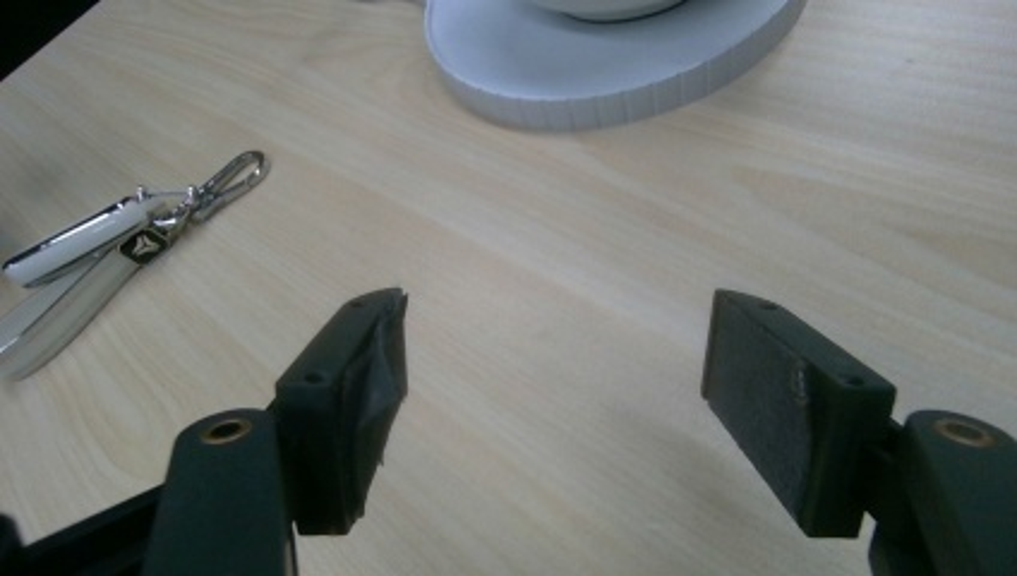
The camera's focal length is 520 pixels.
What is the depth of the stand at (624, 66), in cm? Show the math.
Actual span ≈ 12.8 cm
Opposite edges: (437, 66), (751, 66)
Span in the image = 751 - 437 = 314 px
Depth = focal length * actual span / span in the image = 520 * 12.8 / 314 = 21.2 cm
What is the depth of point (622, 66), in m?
0.198
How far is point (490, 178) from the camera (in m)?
0.208
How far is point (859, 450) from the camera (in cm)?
6.8
